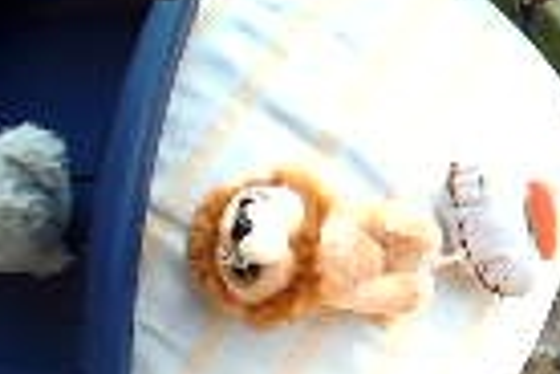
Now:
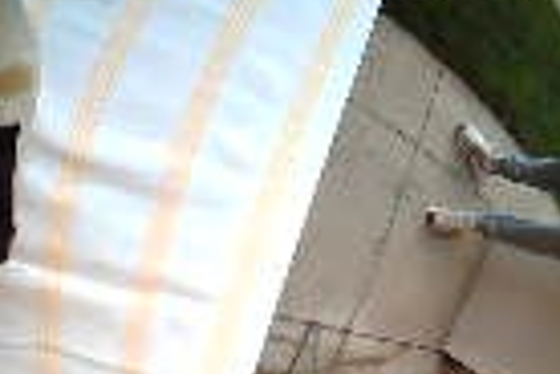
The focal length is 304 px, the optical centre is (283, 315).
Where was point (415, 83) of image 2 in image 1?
hidden
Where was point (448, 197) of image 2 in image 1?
hidden
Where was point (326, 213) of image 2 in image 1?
hidden
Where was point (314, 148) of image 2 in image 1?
[541, 319]
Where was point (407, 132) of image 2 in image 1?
hidden
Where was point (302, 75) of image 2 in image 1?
[546, 268]
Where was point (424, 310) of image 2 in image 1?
out of view
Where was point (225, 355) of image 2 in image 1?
out of view
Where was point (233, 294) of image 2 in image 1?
out of view
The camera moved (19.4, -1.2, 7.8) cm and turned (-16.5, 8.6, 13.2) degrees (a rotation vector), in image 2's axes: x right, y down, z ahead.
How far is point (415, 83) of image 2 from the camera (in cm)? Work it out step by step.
Same point in image 1: hidden, so can't triangulate
Depth ≈ 92.9 cm
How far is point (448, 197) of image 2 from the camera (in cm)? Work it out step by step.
Same point in image 1: hidden, so can't triangulate
Depth ≈ 118.0 cm
